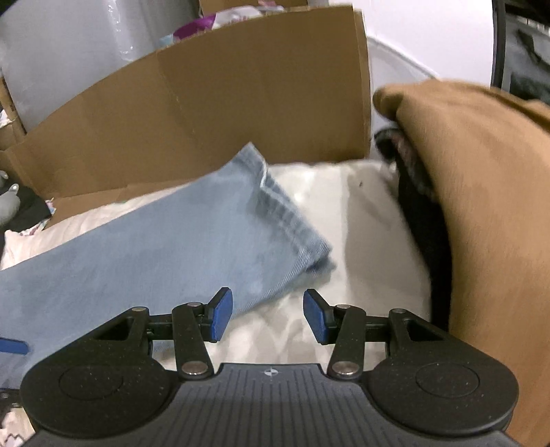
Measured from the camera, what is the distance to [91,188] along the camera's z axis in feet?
1.563

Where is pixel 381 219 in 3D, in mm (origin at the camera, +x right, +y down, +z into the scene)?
(106, -10, 233)

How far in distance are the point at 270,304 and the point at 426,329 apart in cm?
14.7

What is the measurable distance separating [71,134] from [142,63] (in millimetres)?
251

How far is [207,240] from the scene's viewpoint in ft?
0.894

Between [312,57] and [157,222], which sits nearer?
[312,57]

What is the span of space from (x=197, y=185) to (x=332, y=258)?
211 millimetres

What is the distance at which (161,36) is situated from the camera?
36.0 cm

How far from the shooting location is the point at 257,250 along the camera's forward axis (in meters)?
0.246

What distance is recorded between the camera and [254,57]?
232 mm

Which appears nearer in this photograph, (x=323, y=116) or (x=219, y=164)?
(x=323, y=116)

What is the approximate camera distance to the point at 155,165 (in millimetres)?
401

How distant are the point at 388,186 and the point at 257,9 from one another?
0.953 feet

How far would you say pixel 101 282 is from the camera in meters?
0.260

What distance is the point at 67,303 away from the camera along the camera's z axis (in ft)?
0.802

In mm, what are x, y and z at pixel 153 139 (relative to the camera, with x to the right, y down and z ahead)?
(-188, -144, 363)

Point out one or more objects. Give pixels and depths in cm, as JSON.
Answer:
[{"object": "brown cardboard box", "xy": [213, 113], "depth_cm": 30.1}]
